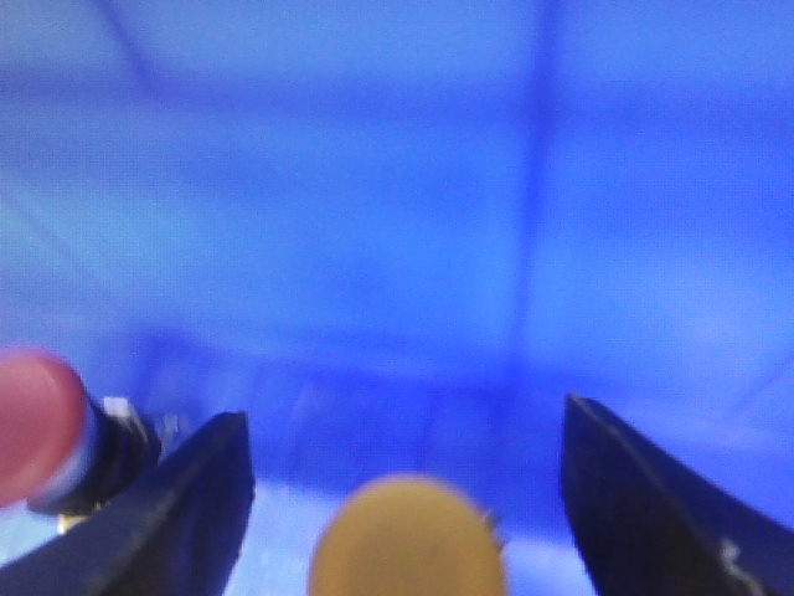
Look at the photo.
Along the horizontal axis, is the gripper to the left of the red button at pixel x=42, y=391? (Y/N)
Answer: N
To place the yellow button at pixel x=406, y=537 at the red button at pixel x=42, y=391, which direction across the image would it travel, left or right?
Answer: left
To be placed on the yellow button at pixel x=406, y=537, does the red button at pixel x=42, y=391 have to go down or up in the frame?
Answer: down
